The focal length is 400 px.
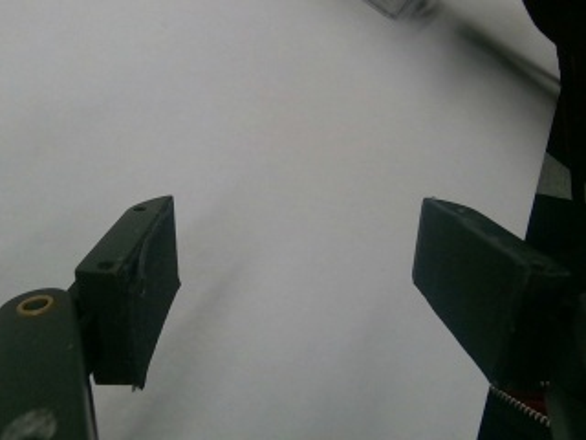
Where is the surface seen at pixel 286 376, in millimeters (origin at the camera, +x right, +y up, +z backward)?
(-3, -62, -156)

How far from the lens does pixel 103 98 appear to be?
0.186 m

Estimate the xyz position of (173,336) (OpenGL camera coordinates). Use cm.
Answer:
(-4.5, -4.4, -14.6)

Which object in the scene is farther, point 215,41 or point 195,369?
point 215,41

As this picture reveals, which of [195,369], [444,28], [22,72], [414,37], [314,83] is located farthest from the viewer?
[444,28]

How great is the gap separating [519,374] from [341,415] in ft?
0.310

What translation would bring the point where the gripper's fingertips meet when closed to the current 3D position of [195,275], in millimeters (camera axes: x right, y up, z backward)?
(-40, -21, -49)

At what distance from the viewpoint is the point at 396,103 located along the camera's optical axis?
0.910ft

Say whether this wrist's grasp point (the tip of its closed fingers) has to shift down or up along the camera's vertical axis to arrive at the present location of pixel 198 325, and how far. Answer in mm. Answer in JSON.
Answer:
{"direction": "down", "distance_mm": 39}

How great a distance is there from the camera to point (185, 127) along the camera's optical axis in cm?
19.7

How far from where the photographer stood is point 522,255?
0.078 metres

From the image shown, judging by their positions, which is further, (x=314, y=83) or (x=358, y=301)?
(x=314, y=83)

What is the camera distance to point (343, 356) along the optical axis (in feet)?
0.559

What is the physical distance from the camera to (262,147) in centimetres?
21.1

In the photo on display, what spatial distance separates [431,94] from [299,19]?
4.31 inches

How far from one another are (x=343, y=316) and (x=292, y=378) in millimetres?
38

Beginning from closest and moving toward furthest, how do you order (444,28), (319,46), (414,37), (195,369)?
(195,369)
(319,46)
(414,37)
(444,28)

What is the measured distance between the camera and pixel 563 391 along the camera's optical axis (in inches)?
2.89

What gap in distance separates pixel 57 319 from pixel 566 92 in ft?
1.449

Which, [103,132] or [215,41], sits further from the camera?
[215,41]

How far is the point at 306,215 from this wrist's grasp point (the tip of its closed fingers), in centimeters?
8.8

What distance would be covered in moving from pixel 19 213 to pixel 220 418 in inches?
4.29

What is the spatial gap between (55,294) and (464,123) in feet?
0.960

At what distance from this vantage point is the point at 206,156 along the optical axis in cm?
19.3

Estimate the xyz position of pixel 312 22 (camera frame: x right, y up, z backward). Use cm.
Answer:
(1.3, 14.1, -28.7)

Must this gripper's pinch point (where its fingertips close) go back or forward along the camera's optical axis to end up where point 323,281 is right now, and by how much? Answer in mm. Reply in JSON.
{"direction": "forward", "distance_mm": 73}

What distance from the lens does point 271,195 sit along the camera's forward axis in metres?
0.197
